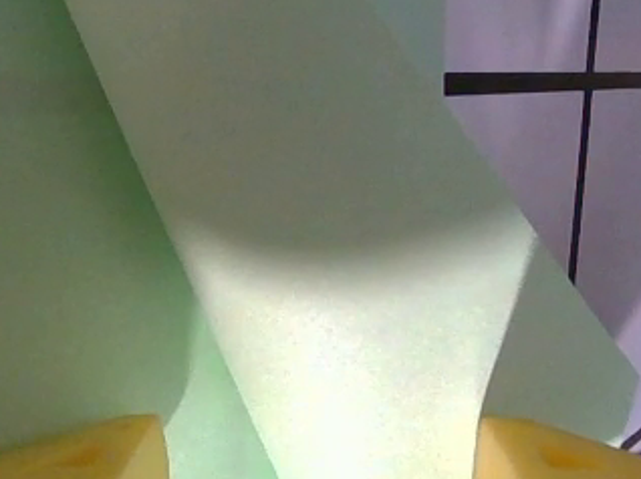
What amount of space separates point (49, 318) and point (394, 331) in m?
0.039

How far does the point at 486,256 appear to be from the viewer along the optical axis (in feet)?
0.318

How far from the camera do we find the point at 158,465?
0.092 m

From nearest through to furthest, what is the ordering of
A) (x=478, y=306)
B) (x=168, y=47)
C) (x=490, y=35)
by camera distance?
(x=168, y=47) < (x=478, y=306) < (x=490, y=35)

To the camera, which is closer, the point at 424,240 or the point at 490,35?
the point at 424,240

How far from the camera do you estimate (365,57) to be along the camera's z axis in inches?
3.37

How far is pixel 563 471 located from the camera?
0.259 ft

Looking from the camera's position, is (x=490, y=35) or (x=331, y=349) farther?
(x=490, y=35)

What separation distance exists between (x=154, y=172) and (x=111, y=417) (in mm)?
32

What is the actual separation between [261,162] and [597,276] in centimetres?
13.1

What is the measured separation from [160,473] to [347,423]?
0.023 m

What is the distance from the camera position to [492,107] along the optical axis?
144 millimetres

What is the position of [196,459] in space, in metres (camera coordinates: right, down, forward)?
(-0.016, 0.029, 0.107)

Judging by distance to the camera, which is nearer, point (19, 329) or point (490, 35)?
point (19, 329)

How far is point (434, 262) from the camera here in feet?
0.309

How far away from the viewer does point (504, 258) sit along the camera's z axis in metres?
0.098

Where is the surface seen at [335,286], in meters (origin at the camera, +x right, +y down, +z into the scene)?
(0.002, 0.005, 0.091)

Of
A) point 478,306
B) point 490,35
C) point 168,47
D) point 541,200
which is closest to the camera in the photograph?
point 168,47

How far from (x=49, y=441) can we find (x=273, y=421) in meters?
0.028

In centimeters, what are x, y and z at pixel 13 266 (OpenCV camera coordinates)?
(-3.2, 0.3, 8.2)

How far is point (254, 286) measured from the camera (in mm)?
89

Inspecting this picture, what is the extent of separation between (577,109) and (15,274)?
4.96 inches

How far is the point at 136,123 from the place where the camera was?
8.1 cm
